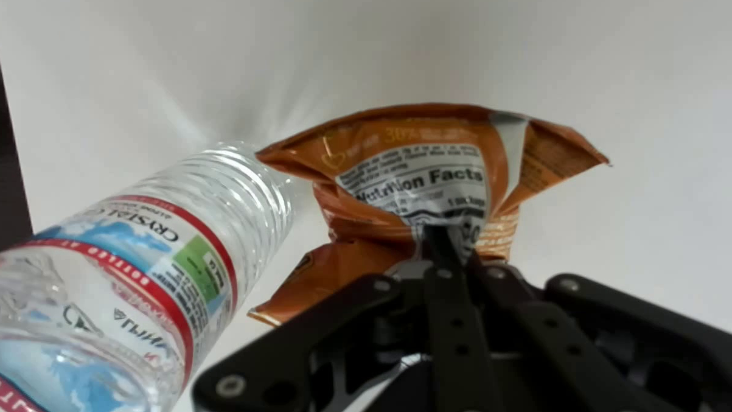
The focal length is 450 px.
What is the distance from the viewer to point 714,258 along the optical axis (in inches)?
9.33

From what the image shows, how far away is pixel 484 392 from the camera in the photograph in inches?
2.94

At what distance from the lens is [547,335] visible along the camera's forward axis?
0.093 meters

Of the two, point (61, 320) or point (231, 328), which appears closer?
point (61, 320)

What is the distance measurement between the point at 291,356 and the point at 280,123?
0.164 meters

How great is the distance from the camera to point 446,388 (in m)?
0.076

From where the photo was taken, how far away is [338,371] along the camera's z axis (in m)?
0.104

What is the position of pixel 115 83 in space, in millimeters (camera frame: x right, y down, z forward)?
(-134, -66, 238)

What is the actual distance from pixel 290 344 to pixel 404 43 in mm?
165

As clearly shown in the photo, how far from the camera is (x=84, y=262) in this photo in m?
0.108

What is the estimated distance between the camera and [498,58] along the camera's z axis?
21.3 cm

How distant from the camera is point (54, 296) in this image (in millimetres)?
101

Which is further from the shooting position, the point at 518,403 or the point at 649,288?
the point at 649,288

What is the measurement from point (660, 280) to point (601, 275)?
0.102 feet

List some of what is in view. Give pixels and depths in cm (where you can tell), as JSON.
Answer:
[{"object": "orange-brown packet", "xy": [392, 159], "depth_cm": 14.6}, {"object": "upright water bottle", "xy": [173, 257]}]

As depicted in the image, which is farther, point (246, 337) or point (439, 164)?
point (246, 337)

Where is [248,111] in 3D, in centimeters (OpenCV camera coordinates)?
(-6.2, -5.0, 23.5)

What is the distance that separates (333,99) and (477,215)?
0.117 metres
